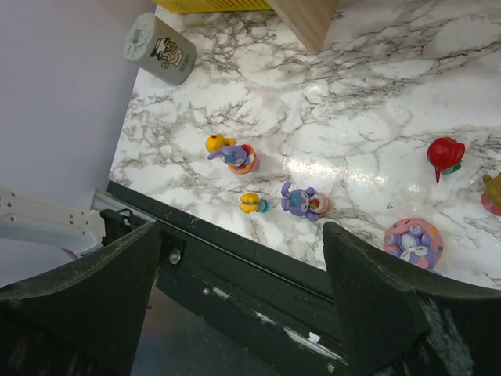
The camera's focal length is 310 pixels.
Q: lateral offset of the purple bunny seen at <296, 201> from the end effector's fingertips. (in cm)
6.4 centimeters to the right

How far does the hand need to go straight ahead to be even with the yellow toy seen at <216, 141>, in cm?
about 31.4 centimeters

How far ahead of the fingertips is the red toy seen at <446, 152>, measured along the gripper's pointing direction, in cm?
about 15.2 centimeters

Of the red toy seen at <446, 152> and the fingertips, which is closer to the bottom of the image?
the fingertips

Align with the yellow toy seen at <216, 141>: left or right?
left

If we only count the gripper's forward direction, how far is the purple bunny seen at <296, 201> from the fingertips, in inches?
about 6.6 inches

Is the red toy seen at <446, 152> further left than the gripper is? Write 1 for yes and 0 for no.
0

